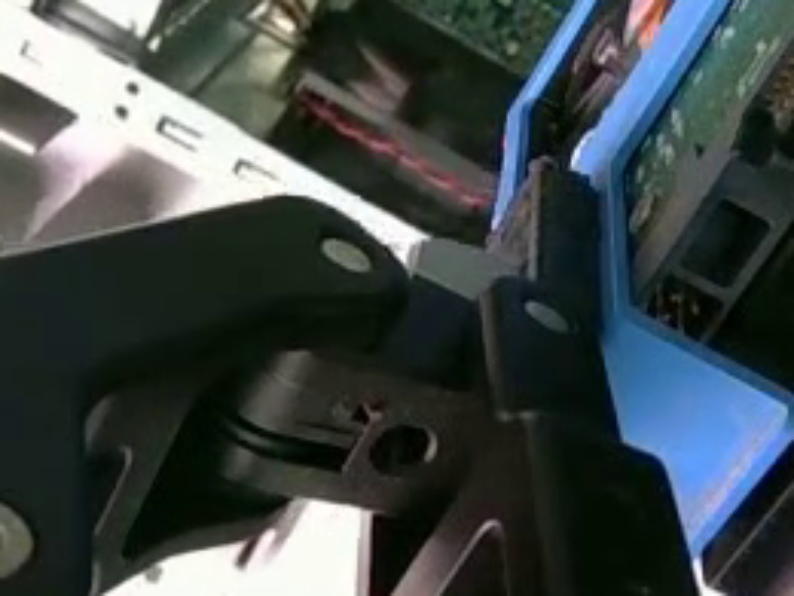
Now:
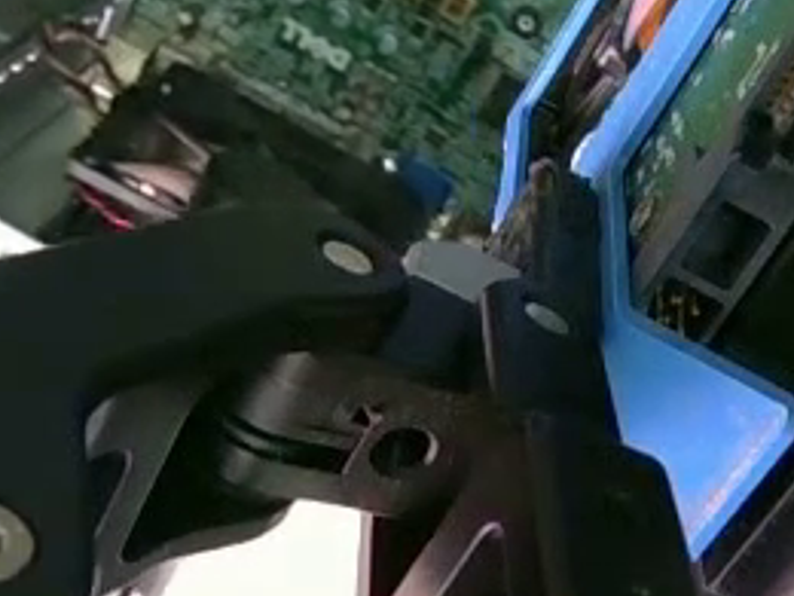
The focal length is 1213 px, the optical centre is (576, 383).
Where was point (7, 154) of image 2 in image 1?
[213, 75]
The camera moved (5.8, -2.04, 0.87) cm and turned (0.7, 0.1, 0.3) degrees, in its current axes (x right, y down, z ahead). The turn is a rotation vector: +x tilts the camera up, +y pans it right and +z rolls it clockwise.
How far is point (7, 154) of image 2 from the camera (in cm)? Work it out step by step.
Same point in image 1: (213, 75)
Lens distortion: small
Without the rotation = (213, 75) rotated by (-0.7, -0.1, -0.3) degrees = (210, 92)
Shift in x = 210 − 7 = 203 px
Pixels from centre = 210 − 576 = -366 px
Depth = (focal length × move right − pixels from centre × move ahead) / shift = (1213 × 5.8 − (-366) × 0.87) / 203 = (7035.4 − (-318.42)) / 203 = 7353.82 / 203 = 36.2 cm
